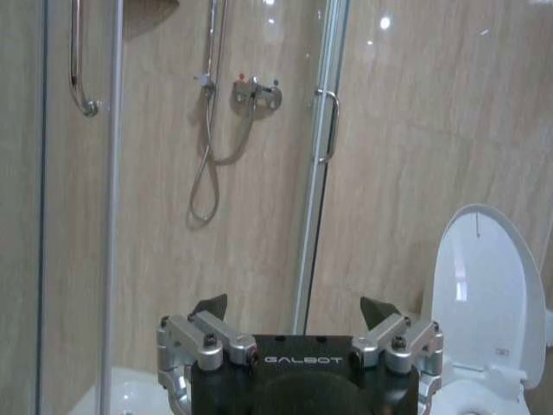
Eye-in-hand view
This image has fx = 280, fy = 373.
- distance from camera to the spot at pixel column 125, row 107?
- 46.7 in
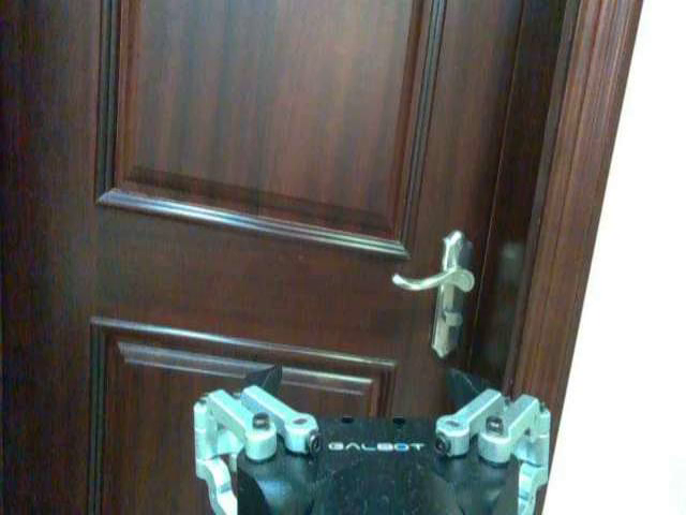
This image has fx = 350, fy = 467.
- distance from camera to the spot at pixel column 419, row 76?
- 20.0 in
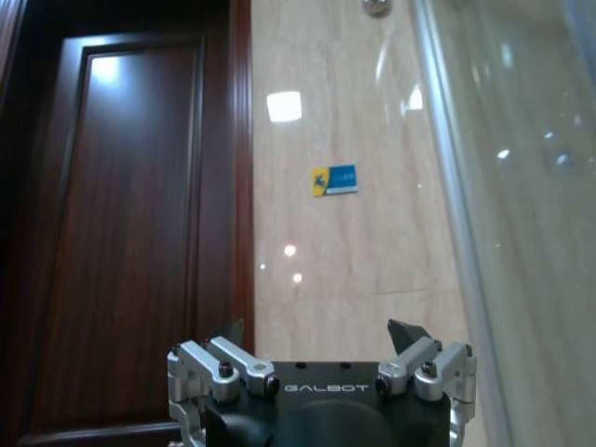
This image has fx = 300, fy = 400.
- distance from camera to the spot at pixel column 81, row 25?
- 38.8 in
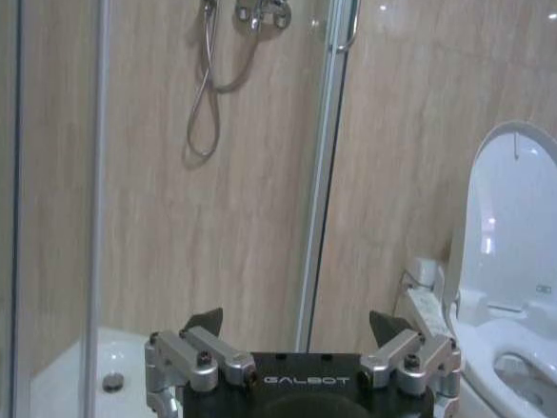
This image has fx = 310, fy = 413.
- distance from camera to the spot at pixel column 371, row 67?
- 46.9 in
